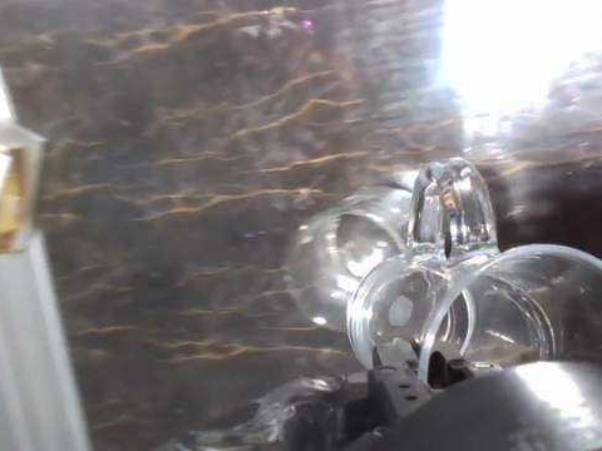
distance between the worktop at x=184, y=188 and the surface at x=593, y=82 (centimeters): 34.4
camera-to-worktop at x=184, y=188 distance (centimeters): 52.7
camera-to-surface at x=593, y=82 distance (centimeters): 38.8
